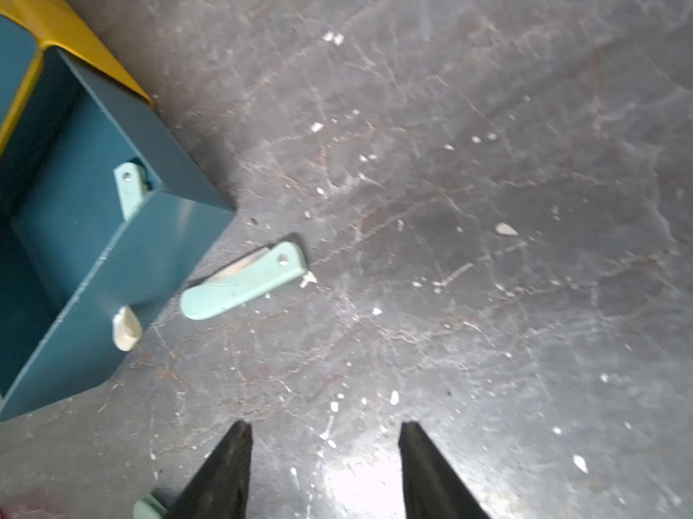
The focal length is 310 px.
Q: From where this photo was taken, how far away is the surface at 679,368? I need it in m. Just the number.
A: 0.141
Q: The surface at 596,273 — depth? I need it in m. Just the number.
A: 0.150
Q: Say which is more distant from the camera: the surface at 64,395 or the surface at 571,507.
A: surface at 64,395
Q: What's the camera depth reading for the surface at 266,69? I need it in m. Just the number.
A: 0.209
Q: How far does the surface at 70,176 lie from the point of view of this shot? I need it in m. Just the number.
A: 0.256
